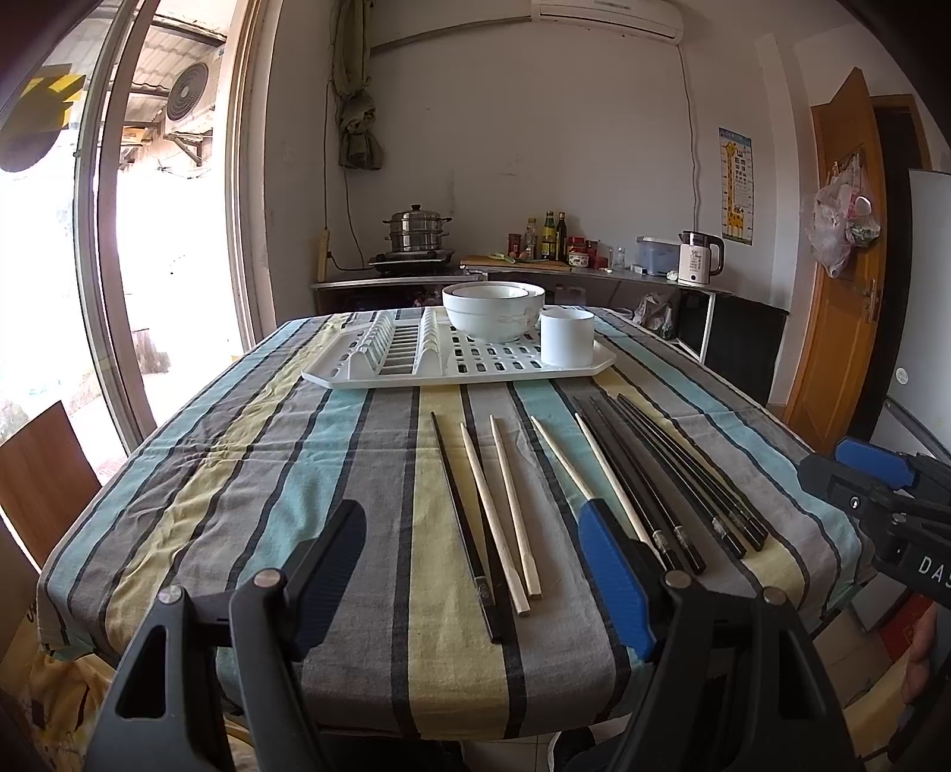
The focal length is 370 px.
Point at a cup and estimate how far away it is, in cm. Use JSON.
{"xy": [566, 337], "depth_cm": 41.0}
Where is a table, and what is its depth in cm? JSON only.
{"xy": [250, 416], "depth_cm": 34.8}
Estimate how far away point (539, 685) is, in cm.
12.5
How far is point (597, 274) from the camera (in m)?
1.32
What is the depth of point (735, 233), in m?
1.47
